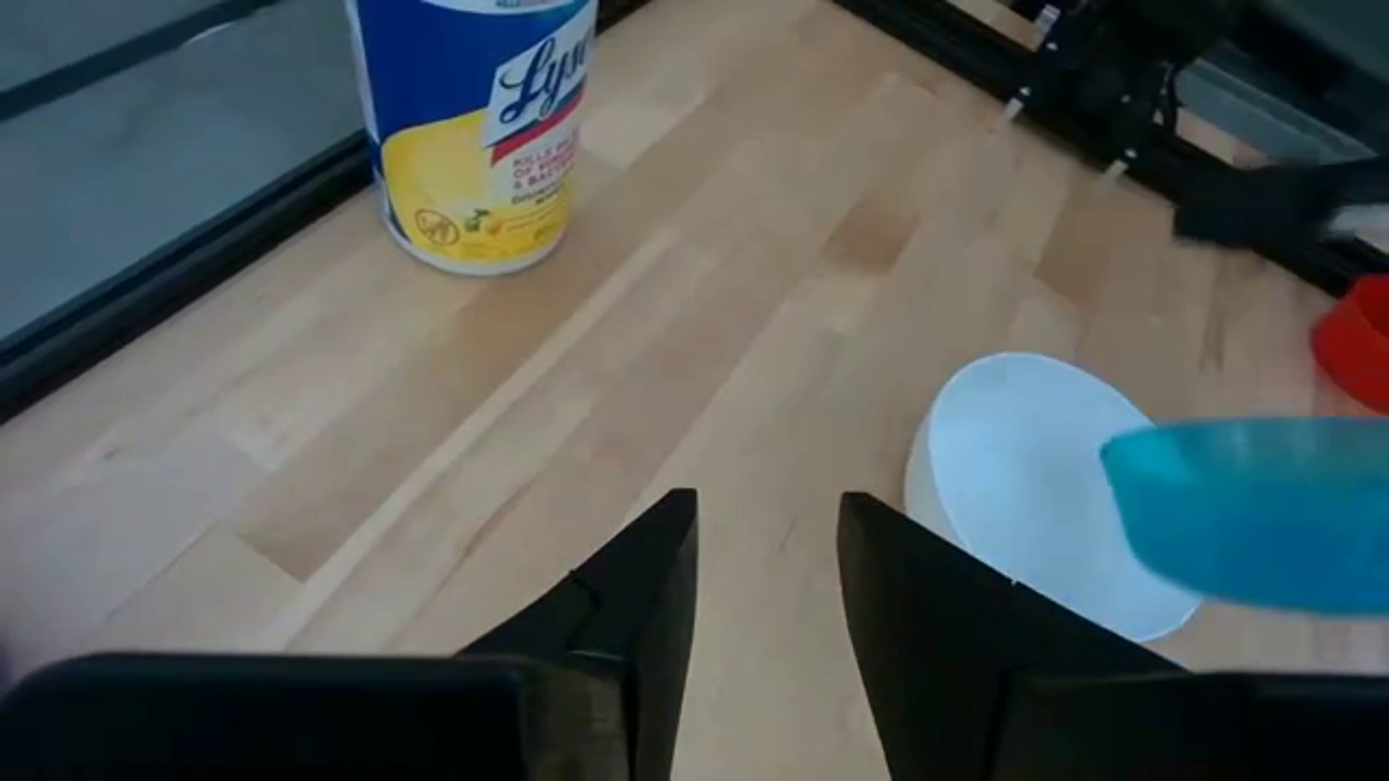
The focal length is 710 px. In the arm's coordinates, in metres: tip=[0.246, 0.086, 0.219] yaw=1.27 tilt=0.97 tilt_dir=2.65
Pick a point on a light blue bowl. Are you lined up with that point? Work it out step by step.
Light blue bowl: at (1218, 539)
Where the gripper would land if lowered straight down: (581, 740)
Offset right in the image ≈ 0.207 m
Offset up in the image ≈ 0.055 m
Image right, in the arm's axes = (cos(yaw), sin(yaw)) = (cos(1.27), sin(1.27)) = (0.296, 0.955)
Image up, in the arm's axes = (-sin(yaw), cos(yaw)) = (-0.955, 0.296)
Move = offset right × image right + offset up × image up = 0.207 × (0.296, 0.955) + 0.055 × (-0.955, 0.296) = (0.009, 0.214) m
New position = tip + move = (0.246, 0.086) + (0.009, 0.214) = (0.255, 0.300) m
Distance to move = √(0.009² + 0.214²) = 0.214 m
Lined up (within 0.02 m)? 0.214 ≥ 0.02, so no
